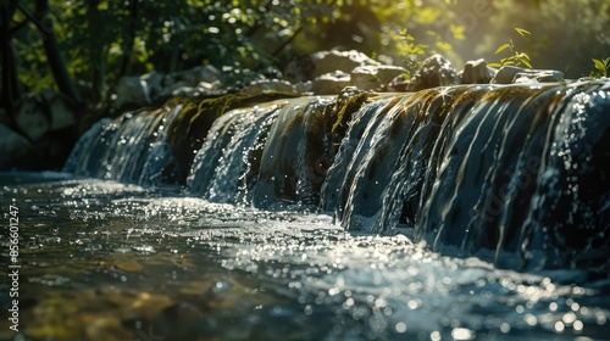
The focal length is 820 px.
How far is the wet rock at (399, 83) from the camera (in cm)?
882.0
